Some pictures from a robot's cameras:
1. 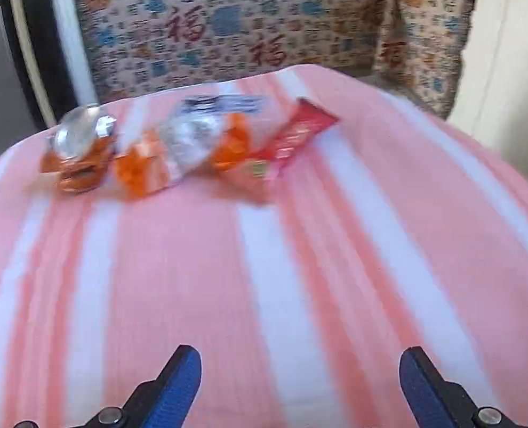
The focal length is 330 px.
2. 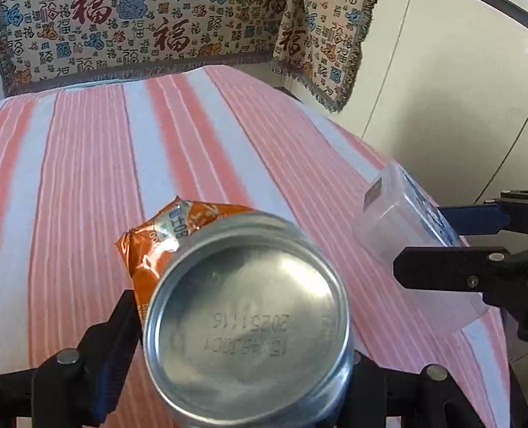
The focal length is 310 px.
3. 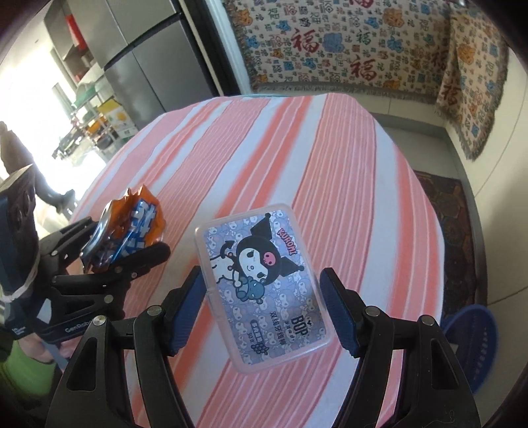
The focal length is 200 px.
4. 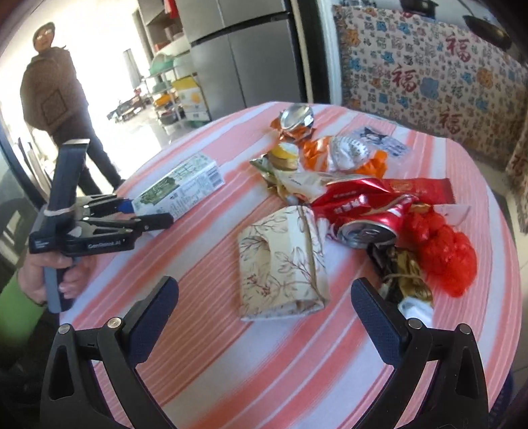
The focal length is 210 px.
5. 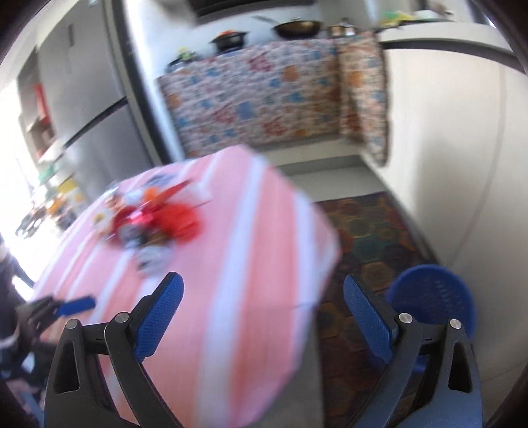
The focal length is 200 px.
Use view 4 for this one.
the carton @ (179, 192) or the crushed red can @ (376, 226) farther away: carton
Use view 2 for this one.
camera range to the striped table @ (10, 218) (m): 0.164
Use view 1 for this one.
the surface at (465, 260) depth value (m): 0.162
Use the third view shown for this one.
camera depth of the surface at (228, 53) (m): 0.634
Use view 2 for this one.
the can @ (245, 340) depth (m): 0.072
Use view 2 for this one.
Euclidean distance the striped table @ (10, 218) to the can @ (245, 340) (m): 0.197
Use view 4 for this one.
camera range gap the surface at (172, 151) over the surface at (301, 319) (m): 0.191
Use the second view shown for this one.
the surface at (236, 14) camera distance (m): 0.800
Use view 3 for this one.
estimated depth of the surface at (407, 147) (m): 0.712
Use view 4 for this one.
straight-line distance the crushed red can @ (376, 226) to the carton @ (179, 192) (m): 0.195
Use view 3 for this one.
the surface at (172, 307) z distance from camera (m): 0.079
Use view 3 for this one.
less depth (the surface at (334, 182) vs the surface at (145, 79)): surface at (334, 182)
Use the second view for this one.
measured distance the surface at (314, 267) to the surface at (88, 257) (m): 0.151
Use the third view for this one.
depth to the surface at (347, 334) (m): 0.073
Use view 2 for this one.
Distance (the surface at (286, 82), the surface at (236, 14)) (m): 0.341
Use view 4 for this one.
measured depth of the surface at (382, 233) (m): 0.135
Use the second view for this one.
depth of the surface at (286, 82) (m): 1.079
